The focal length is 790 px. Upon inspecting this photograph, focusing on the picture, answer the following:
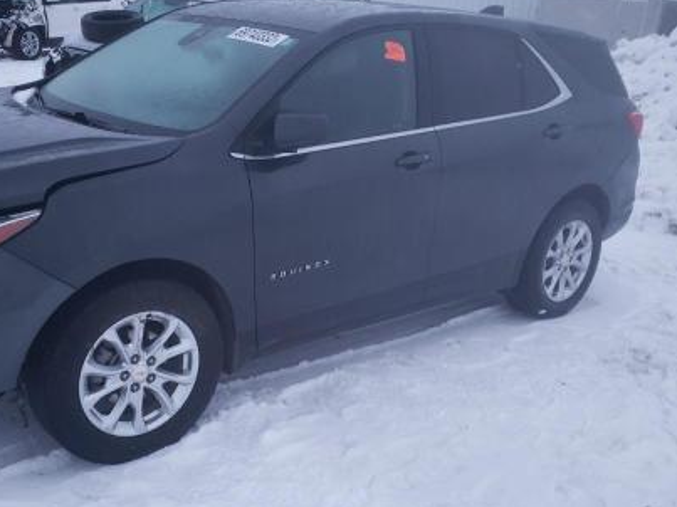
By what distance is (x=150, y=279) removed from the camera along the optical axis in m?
3.14

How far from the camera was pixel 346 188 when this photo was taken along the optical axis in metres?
3.70

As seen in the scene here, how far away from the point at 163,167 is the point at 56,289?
65cm

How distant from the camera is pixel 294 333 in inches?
147

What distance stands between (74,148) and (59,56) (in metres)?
9.31

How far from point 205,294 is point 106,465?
2.71ft

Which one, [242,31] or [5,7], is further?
[5,7]

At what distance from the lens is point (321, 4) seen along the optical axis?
14.0 feet

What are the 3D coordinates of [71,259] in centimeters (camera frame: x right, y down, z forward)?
(-98, 2, 285)

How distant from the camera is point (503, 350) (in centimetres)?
467

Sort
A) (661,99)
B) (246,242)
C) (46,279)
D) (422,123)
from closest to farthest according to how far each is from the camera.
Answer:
1. (46,279)
2. (246,242)
3. (422,123)
4. (661,99)

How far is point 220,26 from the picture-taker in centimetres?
403

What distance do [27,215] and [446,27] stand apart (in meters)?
2.51

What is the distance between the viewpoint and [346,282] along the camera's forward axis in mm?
3837

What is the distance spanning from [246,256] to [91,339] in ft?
2.49

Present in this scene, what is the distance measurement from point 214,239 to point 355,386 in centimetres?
124

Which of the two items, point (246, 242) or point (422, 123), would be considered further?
point (422, 123)

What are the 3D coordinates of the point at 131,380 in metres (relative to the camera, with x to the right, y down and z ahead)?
(-0.84, 0.52, 3.16)

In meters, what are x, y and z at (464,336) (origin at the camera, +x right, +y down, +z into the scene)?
(0.76, 0.50, 4.84)

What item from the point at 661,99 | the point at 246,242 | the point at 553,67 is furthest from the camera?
the point at 661,99

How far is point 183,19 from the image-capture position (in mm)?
4303

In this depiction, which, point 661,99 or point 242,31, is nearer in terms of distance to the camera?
point 242,31

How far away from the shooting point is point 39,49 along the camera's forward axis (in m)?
16.7
